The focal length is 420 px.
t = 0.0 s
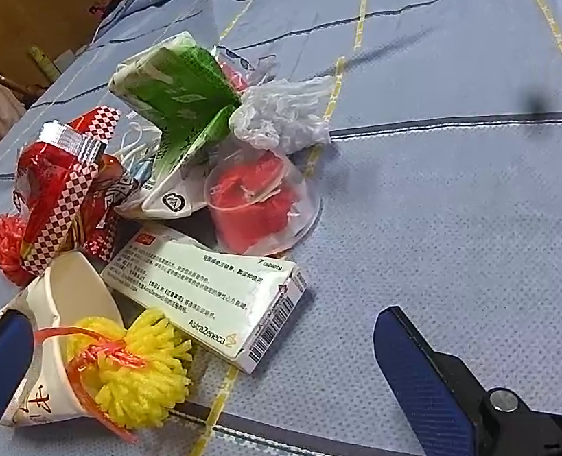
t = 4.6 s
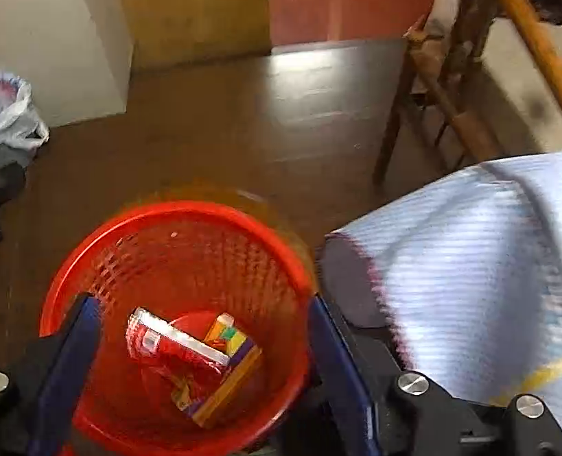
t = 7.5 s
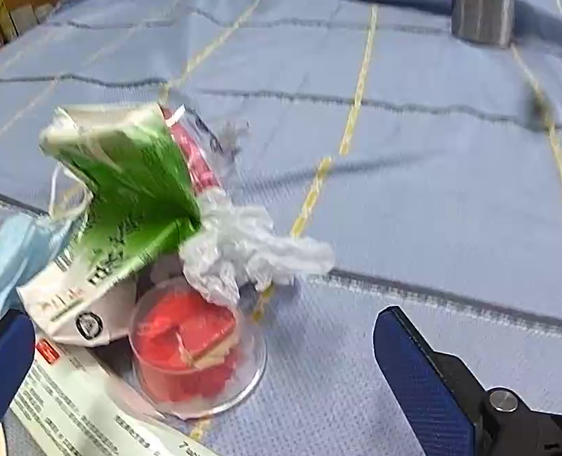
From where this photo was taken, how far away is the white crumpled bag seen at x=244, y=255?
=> 14.5 cm
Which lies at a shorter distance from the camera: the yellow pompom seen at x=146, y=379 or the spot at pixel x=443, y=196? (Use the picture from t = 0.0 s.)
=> the yellow pompom seen at x=146, y=379
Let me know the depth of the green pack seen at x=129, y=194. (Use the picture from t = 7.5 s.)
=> 17.3 cm
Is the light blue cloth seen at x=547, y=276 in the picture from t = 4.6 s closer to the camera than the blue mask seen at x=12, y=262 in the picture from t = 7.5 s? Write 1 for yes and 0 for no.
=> 1
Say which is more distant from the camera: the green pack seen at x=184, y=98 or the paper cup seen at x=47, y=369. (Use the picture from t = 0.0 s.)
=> the green pack
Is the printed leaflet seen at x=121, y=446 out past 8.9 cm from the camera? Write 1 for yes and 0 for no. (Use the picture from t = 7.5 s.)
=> 1
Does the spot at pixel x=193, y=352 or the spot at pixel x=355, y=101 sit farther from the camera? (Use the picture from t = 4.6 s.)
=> the spot at pixel x=355, y=101
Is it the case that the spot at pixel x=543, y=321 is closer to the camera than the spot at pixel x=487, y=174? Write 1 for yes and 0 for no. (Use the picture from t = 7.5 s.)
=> 1
